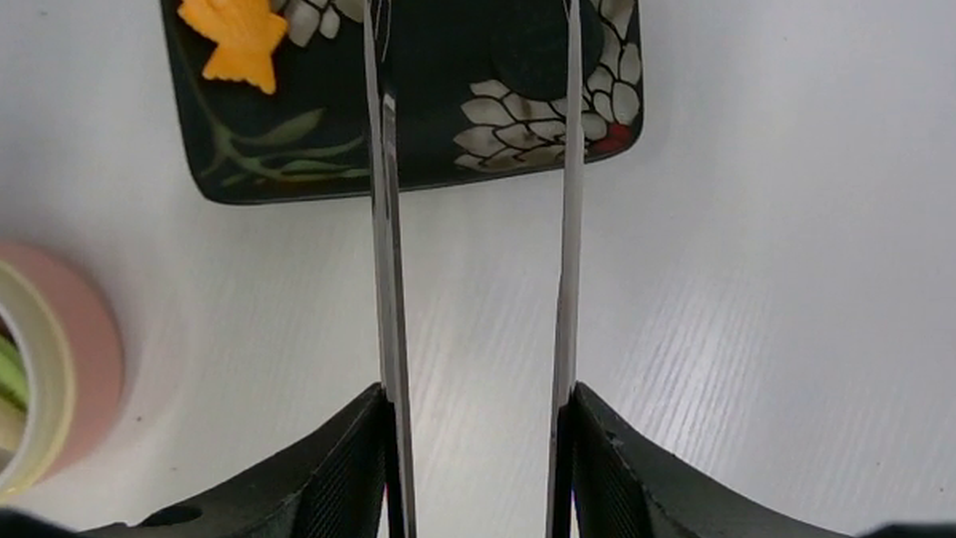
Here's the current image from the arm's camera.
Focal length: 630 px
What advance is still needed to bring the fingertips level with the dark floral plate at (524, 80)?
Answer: 15.9 centimetres.
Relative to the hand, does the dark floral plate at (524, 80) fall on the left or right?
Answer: Right.
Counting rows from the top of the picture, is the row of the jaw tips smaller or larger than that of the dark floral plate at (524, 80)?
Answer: Larger.
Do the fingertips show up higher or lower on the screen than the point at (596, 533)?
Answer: Higher.
